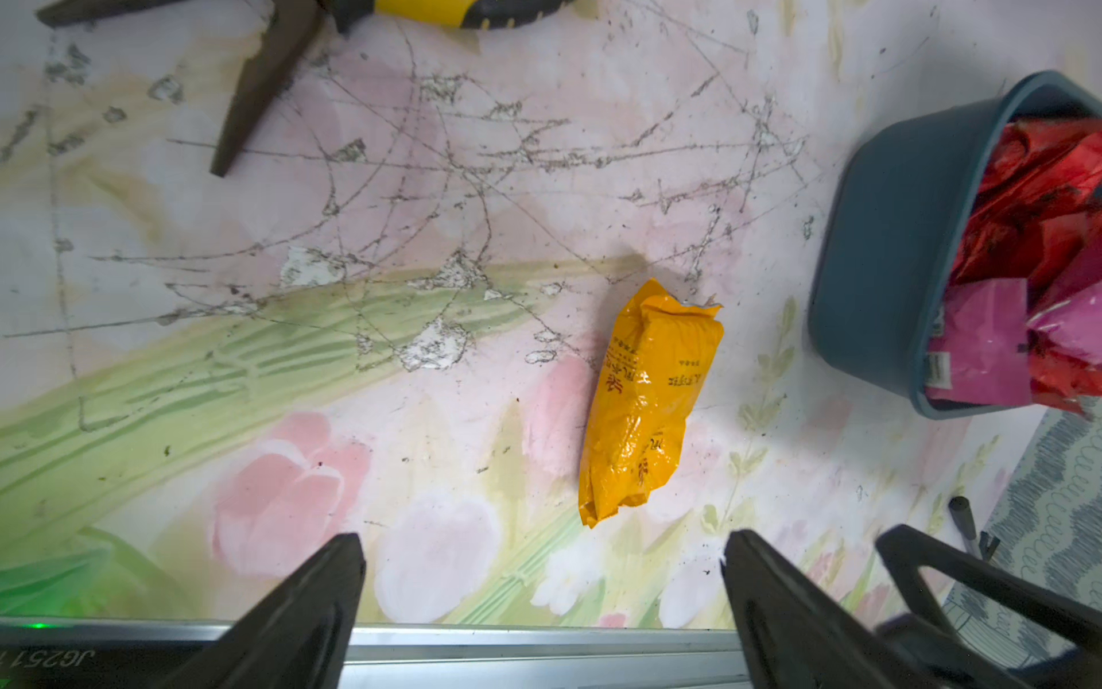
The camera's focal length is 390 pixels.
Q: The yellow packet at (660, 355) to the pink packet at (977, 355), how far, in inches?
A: 6.0 in
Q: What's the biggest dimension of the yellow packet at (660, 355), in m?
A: 0.103 m
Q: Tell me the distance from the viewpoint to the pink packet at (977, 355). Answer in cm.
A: 17.8 cm
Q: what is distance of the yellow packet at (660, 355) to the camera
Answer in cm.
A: 16.6 cm
